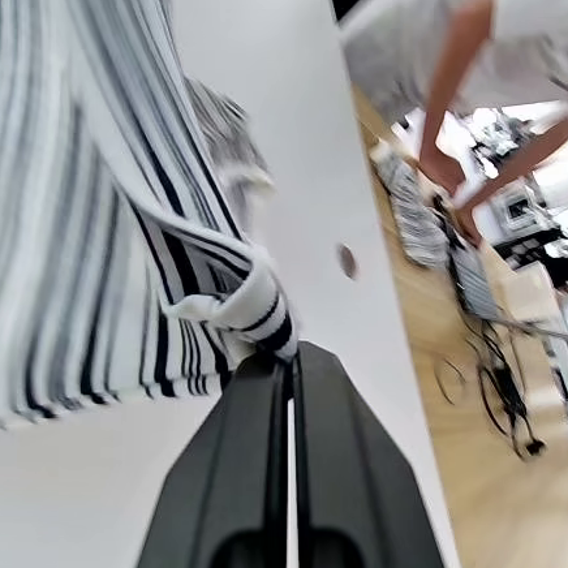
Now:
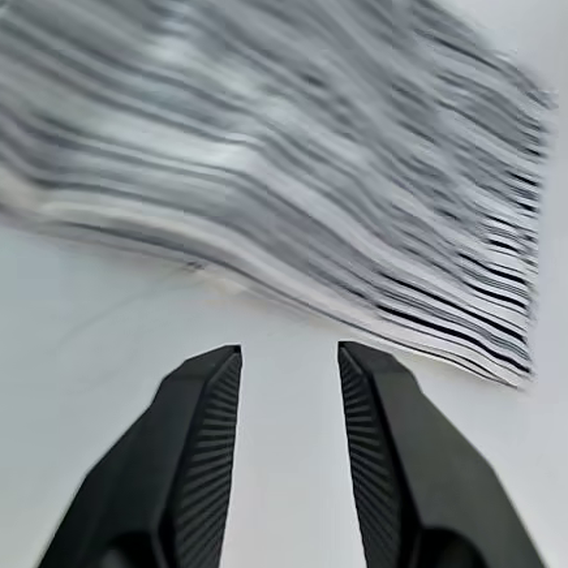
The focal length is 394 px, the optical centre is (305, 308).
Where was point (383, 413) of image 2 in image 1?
on the gripper
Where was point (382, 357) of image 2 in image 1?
on the gripper
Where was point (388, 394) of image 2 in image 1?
on the gripper
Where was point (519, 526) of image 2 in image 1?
on the gripper
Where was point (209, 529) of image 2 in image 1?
on the gripper
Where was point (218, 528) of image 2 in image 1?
on the gripper
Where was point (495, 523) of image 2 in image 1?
on the gripper
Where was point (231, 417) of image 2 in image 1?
on the gripper
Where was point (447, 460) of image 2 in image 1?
on the gripper
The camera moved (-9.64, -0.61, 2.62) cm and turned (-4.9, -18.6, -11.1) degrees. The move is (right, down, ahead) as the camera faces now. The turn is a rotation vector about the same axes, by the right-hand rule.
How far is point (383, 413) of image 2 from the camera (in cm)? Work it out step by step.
Match in image 1: it moves with the camera, so can't triangulate
Depth ~ 6.7 cm
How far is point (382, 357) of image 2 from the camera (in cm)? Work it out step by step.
Match in image 1: it moves with the camera, so can't triangulate
Depth ~ 8.4 cm
